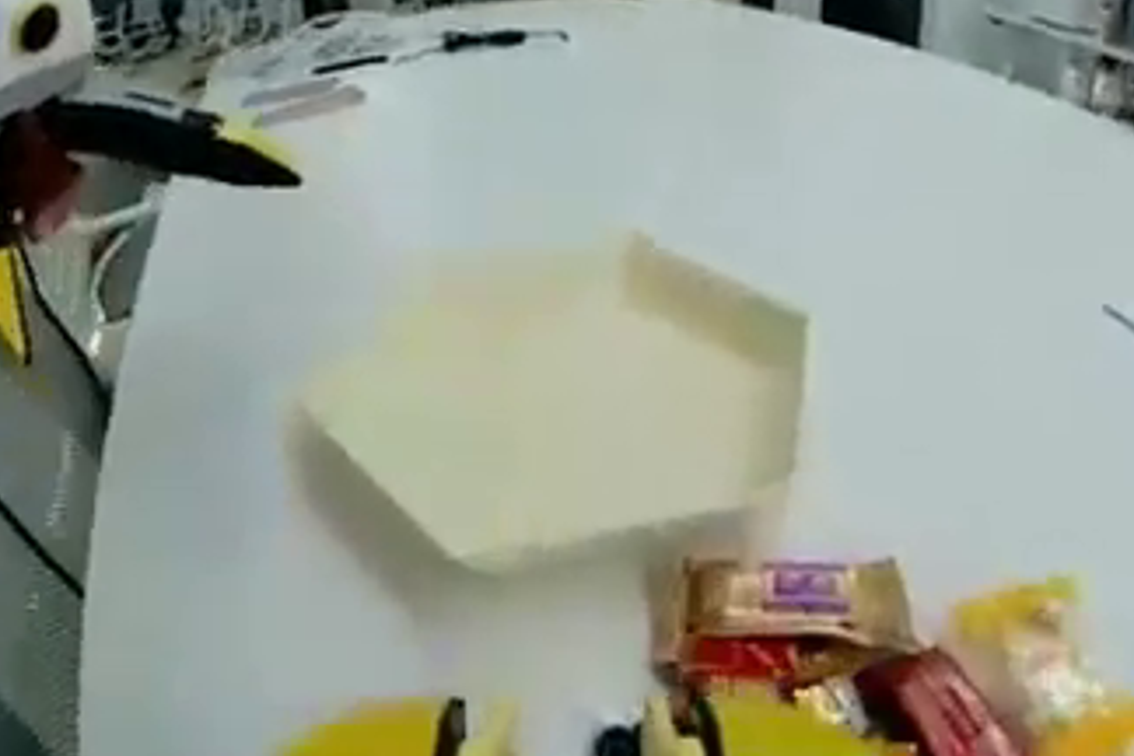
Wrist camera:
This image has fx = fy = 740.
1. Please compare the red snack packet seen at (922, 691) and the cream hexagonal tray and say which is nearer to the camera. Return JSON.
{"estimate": "red snack packet"}
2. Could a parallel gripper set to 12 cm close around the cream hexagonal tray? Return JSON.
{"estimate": false}
